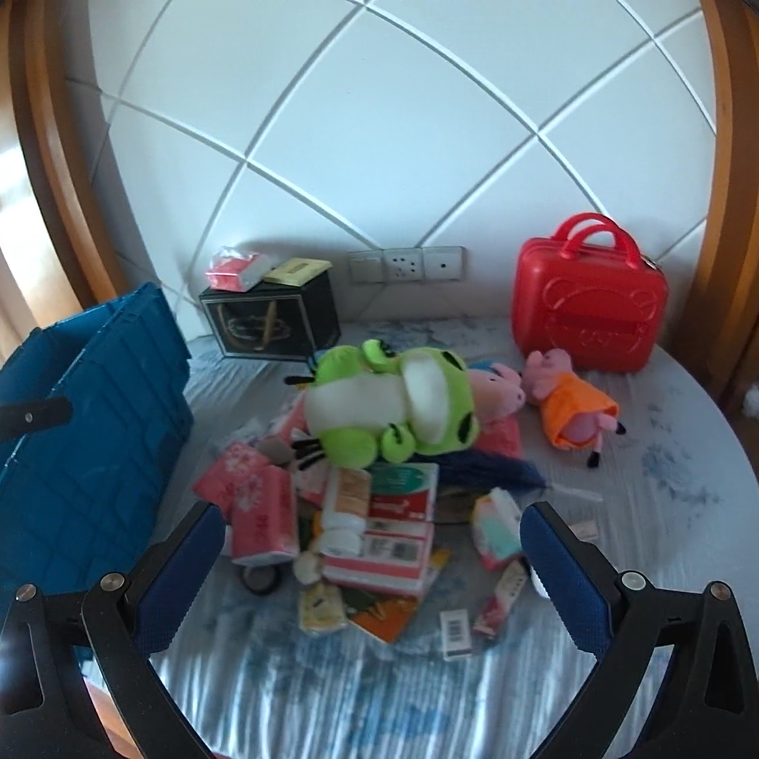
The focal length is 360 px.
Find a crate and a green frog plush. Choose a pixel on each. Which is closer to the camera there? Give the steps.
Crate: pixel (70, 499), depth ≈ 29.7 cm
Green frog plush: pixel (372, 401), depth ≈ 40.6 cm
Compare the depths: 29.7 < 40.6
Closer to the camera: crate
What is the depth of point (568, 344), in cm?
59.2
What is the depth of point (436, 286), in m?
0.779
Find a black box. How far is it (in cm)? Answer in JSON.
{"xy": [281, 322], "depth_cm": 70.4}
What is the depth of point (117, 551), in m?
0.360
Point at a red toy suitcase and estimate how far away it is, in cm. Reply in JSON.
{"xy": [595, 301], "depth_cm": 52.3}
